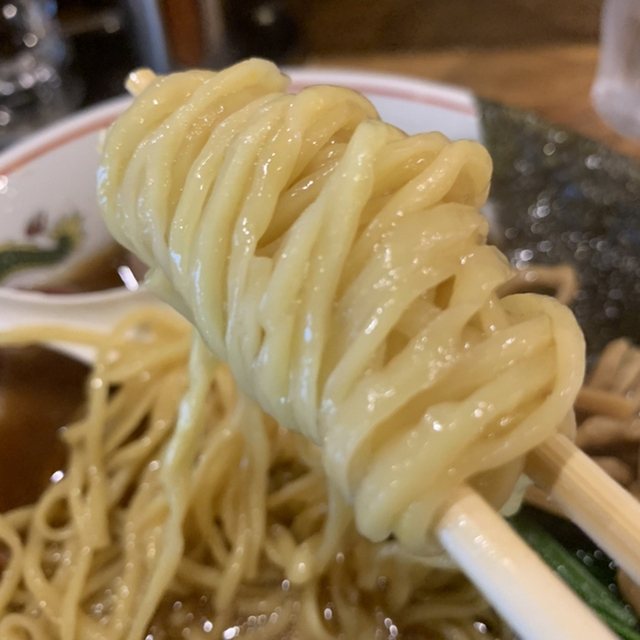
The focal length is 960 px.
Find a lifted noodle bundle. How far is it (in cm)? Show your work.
Location: (343, 284)
Endpoints: (147, 88), (519, 472)
Apparent span = √((519 - 147)² + (472 - 88)²) = 535 px
Real span ≈ 8.5 cm
Distance = focal length × real span / apparent span = 960 × 8.5 / 535 = 15.3 cm
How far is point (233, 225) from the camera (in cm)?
15.7
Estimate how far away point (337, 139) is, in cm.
16.6
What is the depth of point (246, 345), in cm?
15.6
